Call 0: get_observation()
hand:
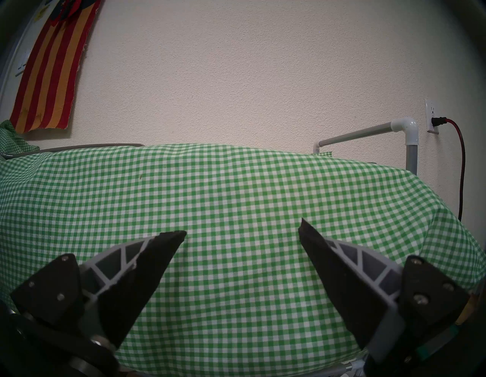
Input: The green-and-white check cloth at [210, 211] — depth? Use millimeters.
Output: 132 mm.
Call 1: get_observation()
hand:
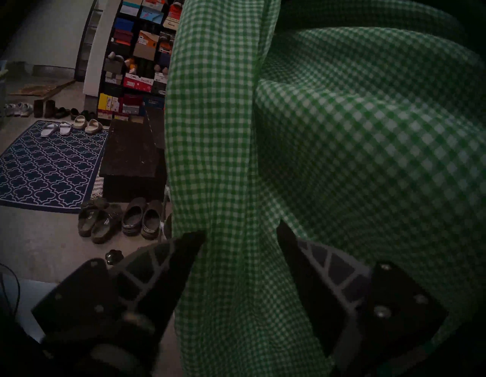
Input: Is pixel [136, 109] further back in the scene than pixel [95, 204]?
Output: Yes.
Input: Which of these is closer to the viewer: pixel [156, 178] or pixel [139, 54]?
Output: Pixel [156, 178].
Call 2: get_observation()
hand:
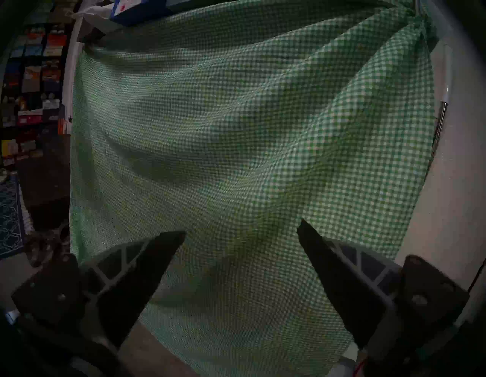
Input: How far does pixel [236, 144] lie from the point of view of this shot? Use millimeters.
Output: 254 mm.
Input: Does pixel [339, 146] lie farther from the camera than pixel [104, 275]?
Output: Yes.
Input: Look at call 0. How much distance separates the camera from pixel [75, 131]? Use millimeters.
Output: 461 mm.
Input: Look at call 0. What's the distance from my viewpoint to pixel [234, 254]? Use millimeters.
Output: 122 mm.
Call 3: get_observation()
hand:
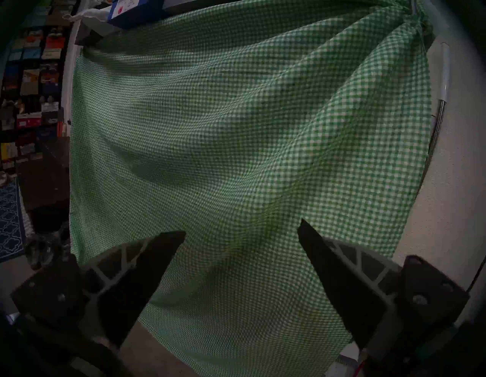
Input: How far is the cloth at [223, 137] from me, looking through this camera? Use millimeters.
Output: 254 mm.
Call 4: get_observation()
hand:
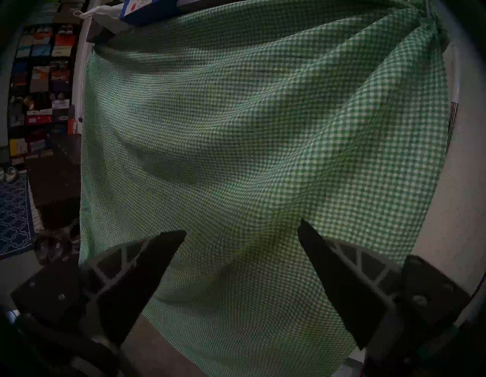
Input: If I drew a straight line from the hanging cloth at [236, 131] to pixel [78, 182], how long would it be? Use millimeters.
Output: 1259 mm.
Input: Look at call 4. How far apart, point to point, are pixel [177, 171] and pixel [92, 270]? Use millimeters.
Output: 277 mm.
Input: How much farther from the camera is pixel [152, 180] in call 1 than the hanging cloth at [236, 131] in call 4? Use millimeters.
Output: 790 mm.
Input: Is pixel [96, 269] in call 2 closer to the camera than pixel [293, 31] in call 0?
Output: Yes.
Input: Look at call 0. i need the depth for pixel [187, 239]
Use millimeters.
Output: 125 mm.
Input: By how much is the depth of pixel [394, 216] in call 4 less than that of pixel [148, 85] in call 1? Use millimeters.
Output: 1591 mm.
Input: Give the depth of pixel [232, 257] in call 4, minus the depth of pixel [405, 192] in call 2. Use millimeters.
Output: 105 mm.
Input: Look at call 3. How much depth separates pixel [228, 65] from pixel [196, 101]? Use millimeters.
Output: 38 mm.
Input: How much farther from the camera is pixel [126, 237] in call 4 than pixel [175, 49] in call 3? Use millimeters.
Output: 144 mm.
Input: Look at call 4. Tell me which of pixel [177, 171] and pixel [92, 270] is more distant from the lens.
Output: Pixel [177, 171].
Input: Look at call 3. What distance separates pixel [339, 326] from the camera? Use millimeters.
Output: 203 mm.
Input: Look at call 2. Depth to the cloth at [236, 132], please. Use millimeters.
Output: 246 mm.
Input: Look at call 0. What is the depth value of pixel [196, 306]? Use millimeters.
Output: 111 mm.
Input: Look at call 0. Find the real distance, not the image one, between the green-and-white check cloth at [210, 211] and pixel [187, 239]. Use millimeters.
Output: 26 mm.
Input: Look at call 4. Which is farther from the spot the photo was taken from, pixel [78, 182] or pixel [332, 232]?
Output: Pixel [78, 182].
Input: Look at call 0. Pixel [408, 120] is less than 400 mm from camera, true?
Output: Yes.
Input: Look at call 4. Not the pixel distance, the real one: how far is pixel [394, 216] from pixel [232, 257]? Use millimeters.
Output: 213 mm.
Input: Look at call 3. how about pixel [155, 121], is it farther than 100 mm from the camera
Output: Yes.
